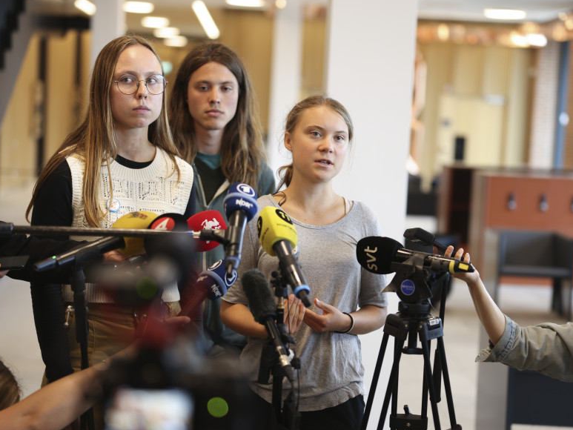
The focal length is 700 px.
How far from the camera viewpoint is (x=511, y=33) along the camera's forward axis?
1285 cm

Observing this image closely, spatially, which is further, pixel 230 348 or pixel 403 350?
pixel 230 348

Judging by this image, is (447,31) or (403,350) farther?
(447,31)

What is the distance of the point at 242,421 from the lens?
4.08ft

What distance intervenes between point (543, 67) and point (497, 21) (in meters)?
1.48

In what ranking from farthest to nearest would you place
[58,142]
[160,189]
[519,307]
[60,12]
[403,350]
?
[58,142], [60,12], [519,307], [160,189], [403,350]

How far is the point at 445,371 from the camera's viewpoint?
1.61 metres

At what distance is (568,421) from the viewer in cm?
305

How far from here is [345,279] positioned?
1.92 m

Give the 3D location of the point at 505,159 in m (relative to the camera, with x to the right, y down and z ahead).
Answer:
(5.07, -1.28, 16.08)

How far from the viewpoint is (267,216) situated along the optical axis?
4.79ft

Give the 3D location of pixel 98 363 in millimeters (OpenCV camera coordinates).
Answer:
(-380, 301, 1425)

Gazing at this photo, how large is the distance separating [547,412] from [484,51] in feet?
46.6

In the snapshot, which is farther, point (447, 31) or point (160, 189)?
point (447, 31)

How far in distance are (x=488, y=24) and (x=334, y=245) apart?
15.0 metres

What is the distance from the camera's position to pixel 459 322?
255 inches

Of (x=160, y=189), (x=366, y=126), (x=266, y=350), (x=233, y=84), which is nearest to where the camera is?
(x=266, y=350)

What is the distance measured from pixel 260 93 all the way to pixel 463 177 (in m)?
7.65

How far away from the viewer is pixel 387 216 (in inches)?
118

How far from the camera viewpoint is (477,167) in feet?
34.5

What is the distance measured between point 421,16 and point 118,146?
14523 mm

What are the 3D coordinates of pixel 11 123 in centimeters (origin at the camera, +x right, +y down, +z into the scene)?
(-673, -224, 1728)

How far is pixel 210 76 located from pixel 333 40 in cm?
72
